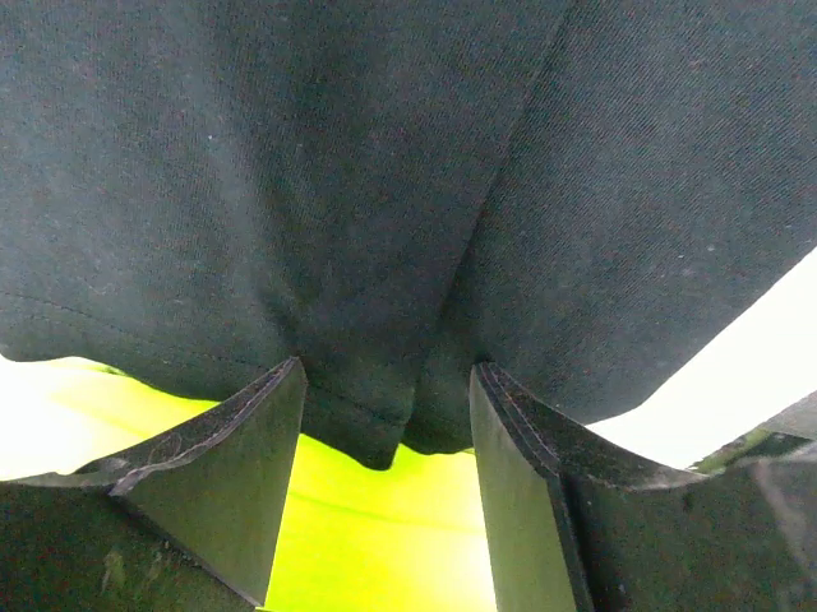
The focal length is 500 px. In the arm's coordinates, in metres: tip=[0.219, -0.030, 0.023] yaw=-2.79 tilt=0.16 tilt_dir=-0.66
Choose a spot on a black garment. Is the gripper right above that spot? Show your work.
Black garment: at (392, 194)
Going straight down, the gripper lands at: (390, 371)
Gap right in the image ≈ 0.001 m
Gap up in the image ≈ 0.058 m
Image right, in the arm's axes = (cos(yaw), sin(yaw)) = (cos(-2.79), sin(-2.79)) = (-0.939, -0.344)
Image up, in the arm's axes = (-sin(yaw), cos(yaw)) = (0.344, -0.939)
Move = gap right × image right + gap up × image up = 0.001 × (-0.939, -0.344) + 0.058 × (0.344, -0.939) = (0.019, -0.055) m
Target = tip + move = (0.219, -0.030) + (0.019, -0.055) = (0.238, -0.085) m
Length of the move = √(0.019² + (-0.055)²) = 0.058 m
Lined up (within 0.02 m)? 0.058 ≥ 0.02, so no
